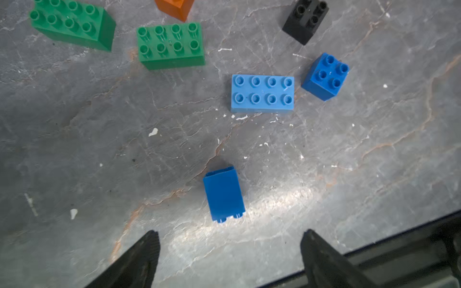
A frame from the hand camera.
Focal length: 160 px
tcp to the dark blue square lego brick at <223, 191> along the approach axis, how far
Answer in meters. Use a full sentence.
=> For the fingertips to be even with the dark blue square lego brick at <223, 191>, the arm must advance 0.052 m.
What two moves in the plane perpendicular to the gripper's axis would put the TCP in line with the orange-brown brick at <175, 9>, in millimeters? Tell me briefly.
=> Shift 54 mm to the left and 130 mm up.
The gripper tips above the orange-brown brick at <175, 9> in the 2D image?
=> No.
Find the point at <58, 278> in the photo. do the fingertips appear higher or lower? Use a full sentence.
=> In the photo, the fingertips appear higher than the point at <58, 278>.
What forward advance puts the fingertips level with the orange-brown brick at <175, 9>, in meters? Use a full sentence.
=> Only counting the approach direction, the orange-brown brick at <175, 9> is forward of the fingertip plane by 0.143 m.
